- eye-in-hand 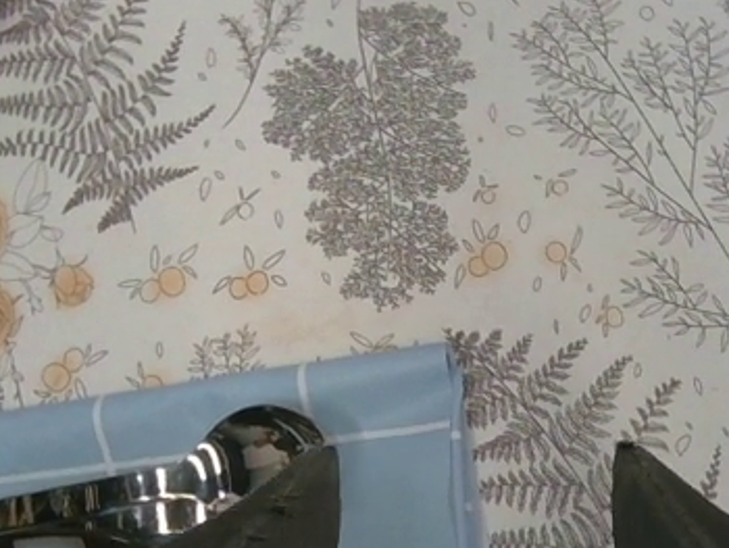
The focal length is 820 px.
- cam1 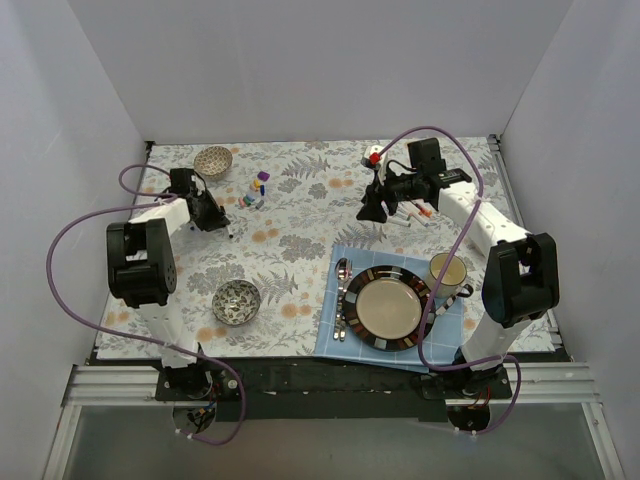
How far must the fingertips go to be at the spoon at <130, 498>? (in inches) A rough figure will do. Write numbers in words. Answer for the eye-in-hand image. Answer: eight inches
